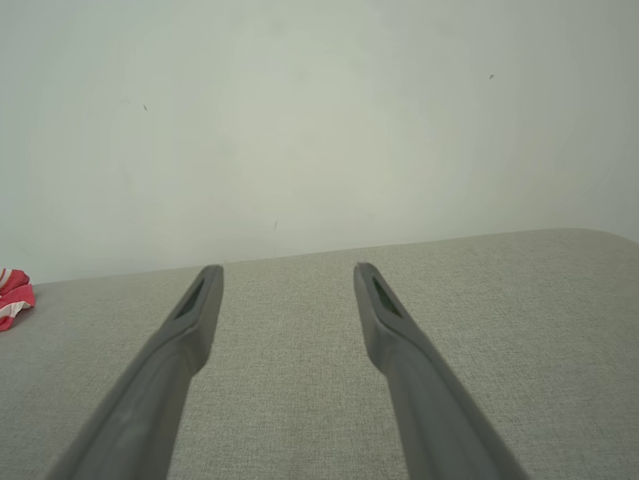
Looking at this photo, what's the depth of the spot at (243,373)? Looks like 265 millimeters.
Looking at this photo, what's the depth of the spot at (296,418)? Looks like 226 millimeters.
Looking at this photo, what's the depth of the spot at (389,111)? Looks like 524 millimeters.
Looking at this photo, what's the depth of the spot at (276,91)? Looks like 518 millimeters.
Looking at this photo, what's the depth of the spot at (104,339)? Looks like 323 millimeters.
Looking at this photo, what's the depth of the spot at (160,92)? Looks like 522 millimeters.
